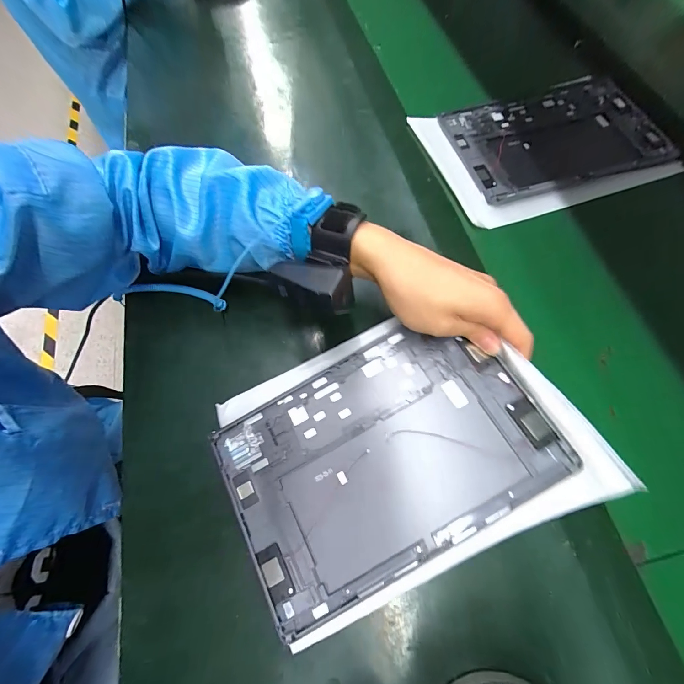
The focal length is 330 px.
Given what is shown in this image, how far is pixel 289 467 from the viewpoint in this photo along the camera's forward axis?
0.930ft

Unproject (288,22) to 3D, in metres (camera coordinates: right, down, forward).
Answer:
(-0.087, -0.516, 0.537)

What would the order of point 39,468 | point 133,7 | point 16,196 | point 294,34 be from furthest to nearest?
point 133,7
point 294,34
point 39,468
point 16,196

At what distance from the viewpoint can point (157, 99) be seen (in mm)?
749

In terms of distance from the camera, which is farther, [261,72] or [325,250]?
[261,72]

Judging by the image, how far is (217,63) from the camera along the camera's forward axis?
0.632 m

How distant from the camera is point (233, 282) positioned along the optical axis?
356 mm

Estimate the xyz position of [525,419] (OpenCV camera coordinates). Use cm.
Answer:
(14.5, 6.2, 26.4)

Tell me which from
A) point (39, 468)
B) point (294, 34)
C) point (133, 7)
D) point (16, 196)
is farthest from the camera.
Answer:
point (133, 7)

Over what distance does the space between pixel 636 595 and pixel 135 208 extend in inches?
19.38

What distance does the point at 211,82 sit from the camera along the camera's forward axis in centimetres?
66.1

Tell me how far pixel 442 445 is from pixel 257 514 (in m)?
0.162

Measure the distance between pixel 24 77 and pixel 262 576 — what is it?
1157 mm

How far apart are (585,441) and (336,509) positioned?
0.197 m

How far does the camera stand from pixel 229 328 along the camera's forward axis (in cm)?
35.5

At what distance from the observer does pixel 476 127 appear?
0.452 m

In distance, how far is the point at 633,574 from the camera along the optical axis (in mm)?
253

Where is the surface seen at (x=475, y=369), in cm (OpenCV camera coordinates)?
(11.5, 2.4, 28.6)

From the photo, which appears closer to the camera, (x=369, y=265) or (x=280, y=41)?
(x=369, y=265)

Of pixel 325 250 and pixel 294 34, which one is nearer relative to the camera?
pixel 325 250

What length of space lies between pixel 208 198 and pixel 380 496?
272mm

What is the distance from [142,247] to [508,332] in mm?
313

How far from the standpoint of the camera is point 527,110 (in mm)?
461
